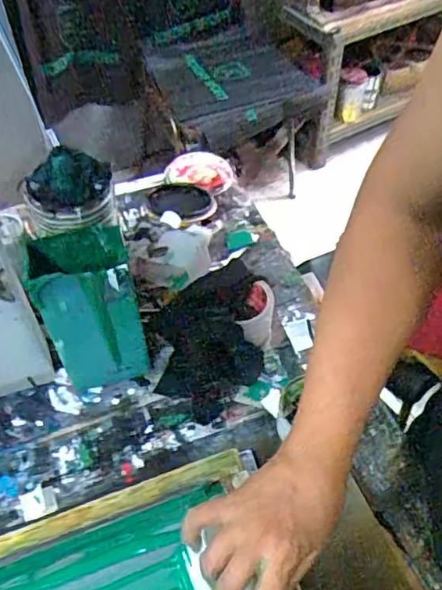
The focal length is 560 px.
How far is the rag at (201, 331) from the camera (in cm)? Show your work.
Edges: (209, 272), (209, 423)
True span ≈ 19.2 cm
Span in the image = 423 − 272 = 151 px
Depth = focal length × true span / span in the image = 560 × 19.2 / 151 = 71.2 cm
